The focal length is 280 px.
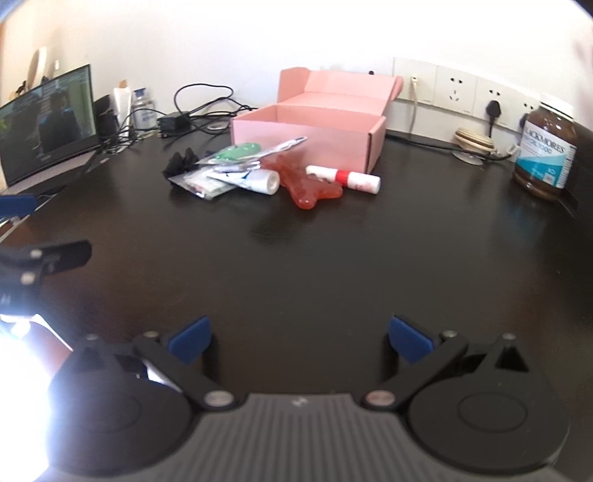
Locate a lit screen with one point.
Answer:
(47,118)

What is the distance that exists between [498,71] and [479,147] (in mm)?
184

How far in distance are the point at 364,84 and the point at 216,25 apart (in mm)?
383

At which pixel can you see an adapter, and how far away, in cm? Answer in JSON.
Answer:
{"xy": [174, 122], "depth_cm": 50.2}

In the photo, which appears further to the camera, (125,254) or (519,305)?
(125,254)

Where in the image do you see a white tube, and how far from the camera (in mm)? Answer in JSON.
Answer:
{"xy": [259, 179], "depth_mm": 259}

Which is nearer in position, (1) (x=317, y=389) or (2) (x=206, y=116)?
(1) (x=317, y=389)

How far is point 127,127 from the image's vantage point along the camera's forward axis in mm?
627

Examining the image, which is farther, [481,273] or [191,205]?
[191,205]

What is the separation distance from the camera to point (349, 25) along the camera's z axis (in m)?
0.391

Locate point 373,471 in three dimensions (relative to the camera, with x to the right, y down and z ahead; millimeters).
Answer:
(13, 38, 35)

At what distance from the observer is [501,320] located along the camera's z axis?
0.485ft

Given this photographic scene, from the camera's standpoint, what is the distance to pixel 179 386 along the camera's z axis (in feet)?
0.198

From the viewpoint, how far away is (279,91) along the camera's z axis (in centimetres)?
37.4

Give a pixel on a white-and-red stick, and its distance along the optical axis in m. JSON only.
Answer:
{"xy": [344, 177], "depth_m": 0.274}

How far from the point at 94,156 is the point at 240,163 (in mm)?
499

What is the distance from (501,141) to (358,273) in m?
0.501

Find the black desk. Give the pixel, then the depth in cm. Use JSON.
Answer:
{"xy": [334, 259], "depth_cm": 19.8}

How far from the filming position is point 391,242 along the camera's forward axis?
21.3 cm

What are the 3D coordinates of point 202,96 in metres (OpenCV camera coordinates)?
(-0.242, -0.394, 0.580)

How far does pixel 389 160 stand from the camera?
0.355 meters

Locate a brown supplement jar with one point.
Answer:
[547,151]

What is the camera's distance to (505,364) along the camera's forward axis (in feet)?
0.227
